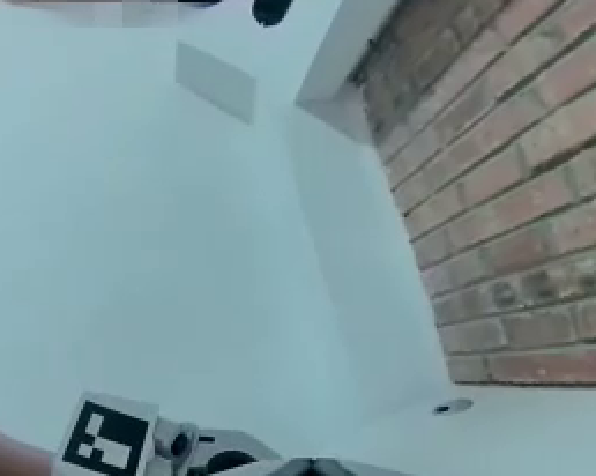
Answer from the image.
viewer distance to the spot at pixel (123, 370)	58.4 cm.
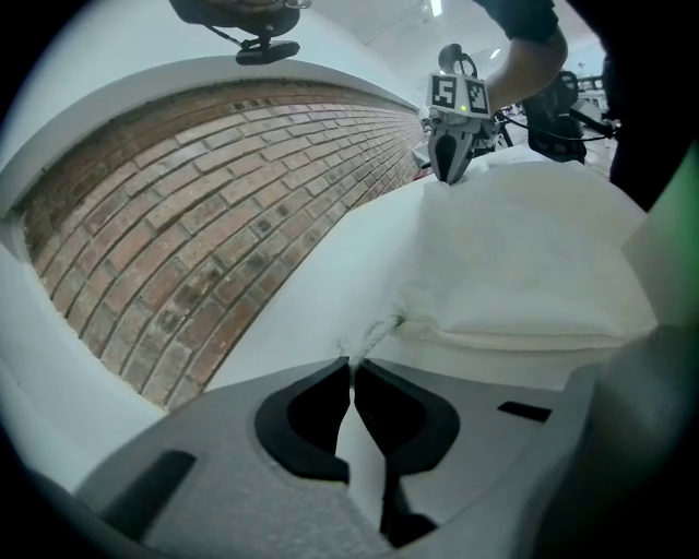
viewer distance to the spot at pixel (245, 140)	37.1 cm.
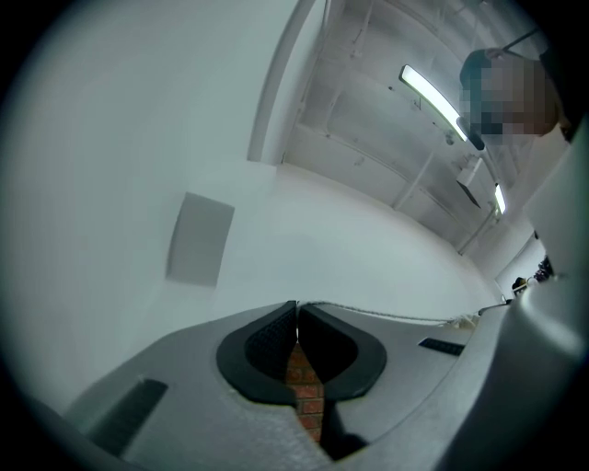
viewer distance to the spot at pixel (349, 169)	158.8 cm.
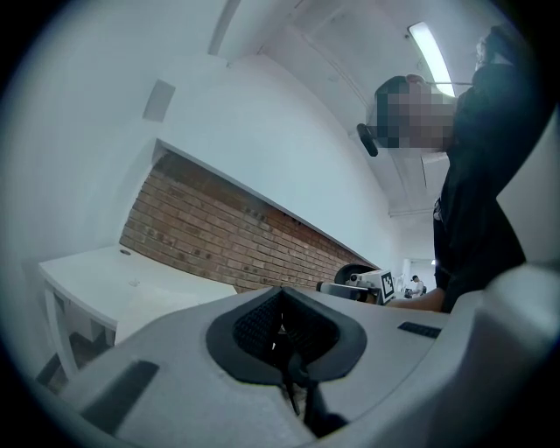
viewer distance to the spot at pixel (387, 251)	240.8 cm.
